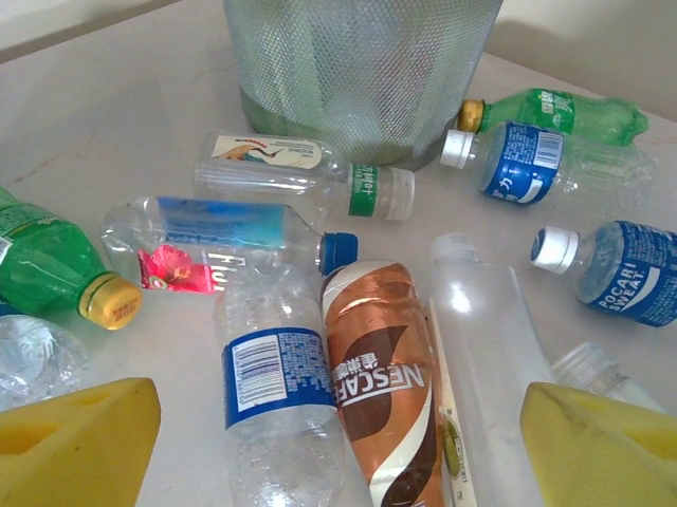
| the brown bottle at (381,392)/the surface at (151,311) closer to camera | brown bottle at (381,392) |
